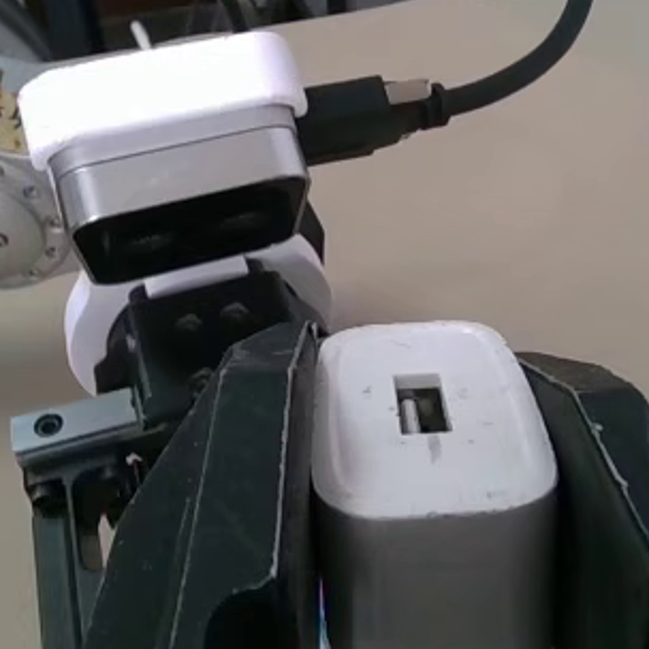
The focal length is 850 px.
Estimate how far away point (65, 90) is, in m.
0.138
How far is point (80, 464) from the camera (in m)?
0.165
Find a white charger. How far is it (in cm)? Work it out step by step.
Location: (434, 462)
Edges: (322, 545), (552, 542)
Apparent size = √((552 - 322)² + (545 - 542)²) = 230 px
Real size ≈ 2.1 cm
Depth = focal length · real size / apparent size = 850 · 2.1 / 230 = 7.8 cm
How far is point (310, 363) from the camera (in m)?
0.088
